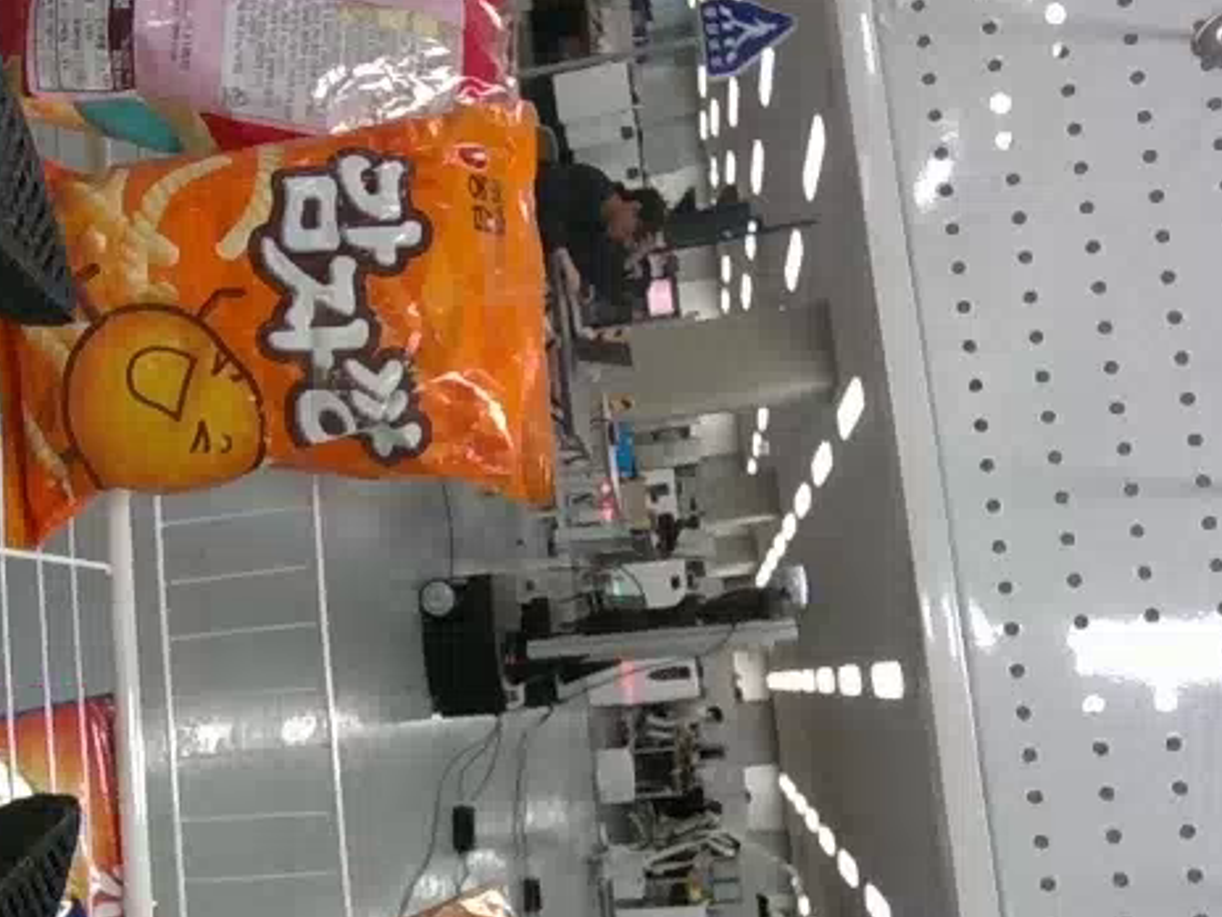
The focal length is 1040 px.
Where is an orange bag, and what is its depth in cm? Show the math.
Pixel: (304, 304)
Endpoints: (254, 148), (280, 465)
Span in pixels = √((280 − 254)² + (465 − 148)²) = 318 px
True span ≈ 12.3 cm
Distance = focal length × true span / span in pixels = 1040 × 12.3 / 318 = 40.2 cm
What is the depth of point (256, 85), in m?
0.424
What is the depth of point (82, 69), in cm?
41.1
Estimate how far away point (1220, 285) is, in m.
0.385
